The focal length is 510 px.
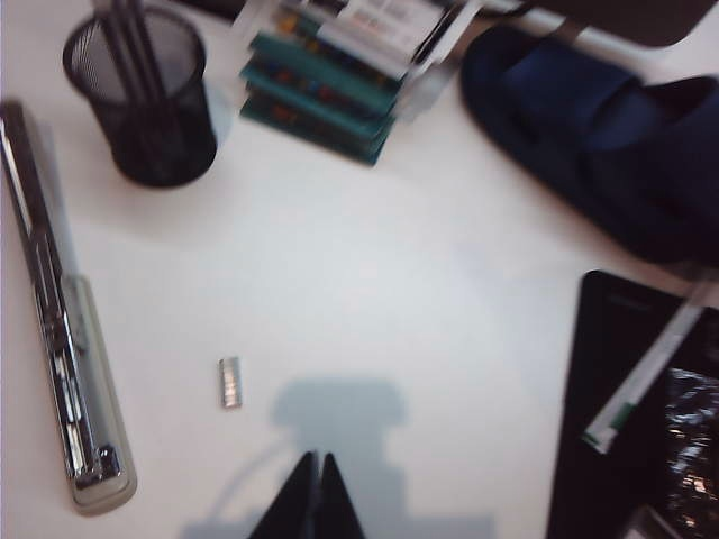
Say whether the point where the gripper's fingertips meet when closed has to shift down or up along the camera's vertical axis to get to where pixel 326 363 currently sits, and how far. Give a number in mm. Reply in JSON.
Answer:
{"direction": "down", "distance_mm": 34}

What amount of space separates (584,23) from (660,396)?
0.369 meters

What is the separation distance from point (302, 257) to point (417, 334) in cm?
11.0

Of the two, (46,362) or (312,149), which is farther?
(312,149)

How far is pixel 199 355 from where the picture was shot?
371 mm

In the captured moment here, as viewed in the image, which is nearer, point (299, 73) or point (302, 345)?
point (302, 345)

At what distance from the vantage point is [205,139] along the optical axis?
1.337 feet

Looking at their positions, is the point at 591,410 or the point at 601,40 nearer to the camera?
the point at 591,410

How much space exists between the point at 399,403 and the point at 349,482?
0.064 metres

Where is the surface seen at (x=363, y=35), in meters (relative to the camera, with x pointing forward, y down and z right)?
(0.416, -0.189, -0.002)

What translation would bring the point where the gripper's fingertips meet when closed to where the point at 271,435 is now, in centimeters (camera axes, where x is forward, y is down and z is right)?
(26.2, 8.0, -5.7)

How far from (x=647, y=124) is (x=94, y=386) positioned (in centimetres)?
46.9

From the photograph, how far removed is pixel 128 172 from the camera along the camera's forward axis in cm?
40.8

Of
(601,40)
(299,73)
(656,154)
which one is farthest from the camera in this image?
(601,40)

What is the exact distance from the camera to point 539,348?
411mm

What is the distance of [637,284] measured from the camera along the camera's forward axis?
1.449 feet

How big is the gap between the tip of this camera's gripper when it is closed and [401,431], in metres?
0.289

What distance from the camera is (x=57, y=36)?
458mm

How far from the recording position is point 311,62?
1.418 ft

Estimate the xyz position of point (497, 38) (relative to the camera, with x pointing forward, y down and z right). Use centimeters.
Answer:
(48.8, -21.8, 12.5)

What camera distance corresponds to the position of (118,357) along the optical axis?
0.363 meters

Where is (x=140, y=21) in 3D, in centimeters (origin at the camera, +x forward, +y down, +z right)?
(35.6, -17.1, -15.6)

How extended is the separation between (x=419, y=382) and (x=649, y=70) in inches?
17.32

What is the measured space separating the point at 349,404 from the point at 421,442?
5.9cm

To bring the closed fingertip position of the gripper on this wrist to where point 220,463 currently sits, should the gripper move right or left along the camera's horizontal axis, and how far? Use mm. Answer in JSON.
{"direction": "left", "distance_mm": 89}

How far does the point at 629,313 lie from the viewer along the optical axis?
0.430 m

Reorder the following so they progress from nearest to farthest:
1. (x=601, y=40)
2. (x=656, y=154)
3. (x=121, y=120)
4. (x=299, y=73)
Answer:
1. (x=121, y=120)
2. (x=656, y=154)
3. (x=299, y=73)
4. (x=601, y=40)
